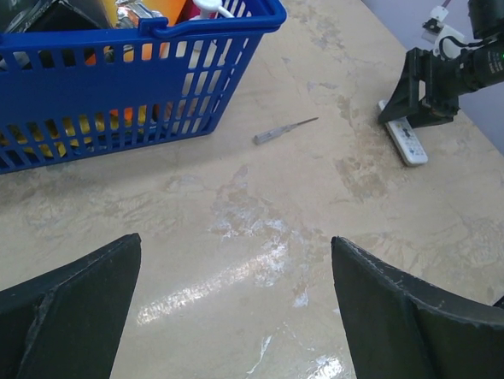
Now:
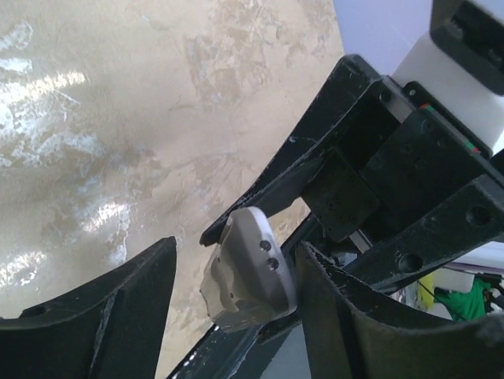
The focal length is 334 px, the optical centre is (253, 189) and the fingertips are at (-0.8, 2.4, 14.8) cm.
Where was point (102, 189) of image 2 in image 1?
[288, 252]
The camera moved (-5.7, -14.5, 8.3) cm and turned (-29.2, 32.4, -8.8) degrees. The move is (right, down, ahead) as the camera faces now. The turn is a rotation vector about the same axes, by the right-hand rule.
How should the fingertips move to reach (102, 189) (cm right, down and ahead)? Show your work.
In image 1: (288, 252)
Lens distortion: small
With the camera's turn undone = (288, 252) rotated by (29.2, -32.4, 8.8) degrees = (83, 58)
Shift in y = 58 - 189 = -131 px
Pixels from centre = 58 - 189 = -131 px
Depth = (focal length × move down - pixels from centre × move ahead) / shift = (334 × (-14.5) - (-131) × 8.3) / (-131) = (-4843 - (-1087.3)) / (-131) = -3755.7 / (-131) = 28.7 cm
Right of the camera = (x - centre x) × depth / focal length = (102 - 253) × 28.7 / 334 = -13.0 cm
Down from the camera = (y - centre y) × depth / focal length = (189 - 189) × 28.7 / 334 = 0.0 cm
Offset = (right, down, depth) - fingertips = (-13.0, 0.0, 28.7) - (-0.8, 2.4, 14.8) = (-12.2, -2.4, 13.9) cm
Between the fingers? no
